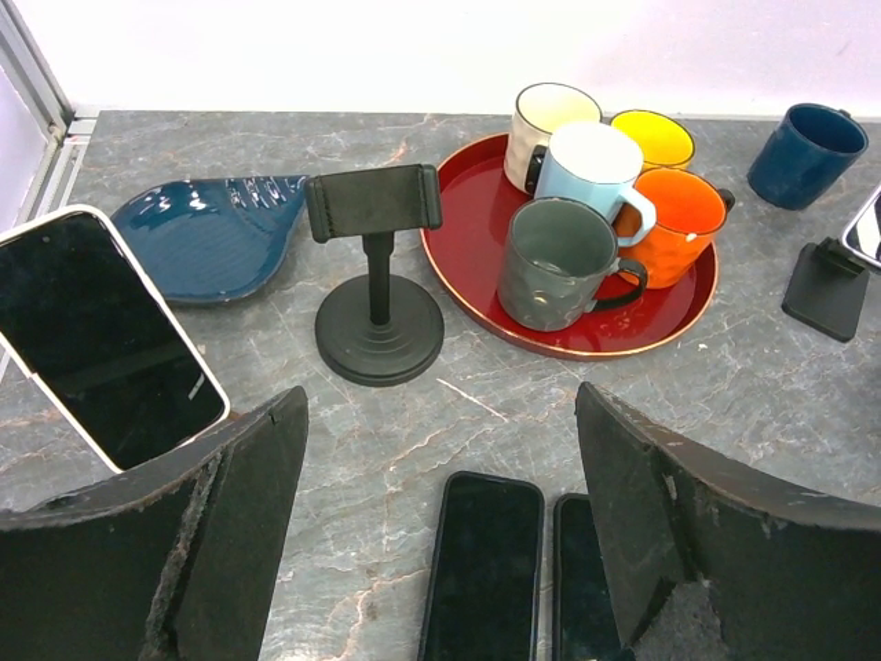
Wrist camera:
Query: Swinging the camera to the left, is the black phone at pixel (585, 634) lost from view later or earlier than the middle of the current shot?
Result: earlier
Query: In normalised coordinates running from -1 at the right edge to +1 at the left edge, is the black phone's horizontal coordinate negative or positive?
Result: negative
